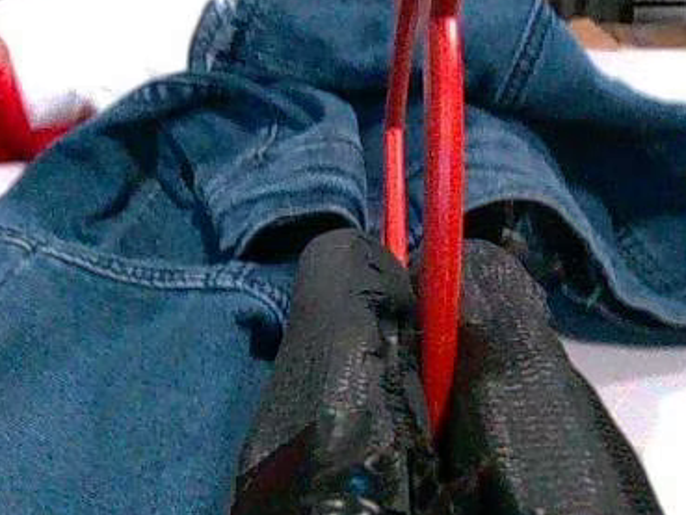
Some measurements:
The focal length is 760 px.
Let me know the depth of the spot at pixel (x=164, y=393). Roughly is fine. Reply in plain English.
The camera is 24 cm from the spot at pixel (x=164, y=393).

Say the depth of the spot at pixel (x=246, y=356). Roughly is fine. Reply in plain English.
The depth is 25 cm.

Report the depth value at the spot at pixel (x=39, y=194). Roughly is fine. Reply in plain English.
Roughly 30 cm.

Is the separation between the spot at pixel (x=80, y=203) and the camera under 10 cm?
Nope

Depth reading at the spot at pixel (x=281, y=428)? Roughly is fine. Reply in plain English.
6 cm.

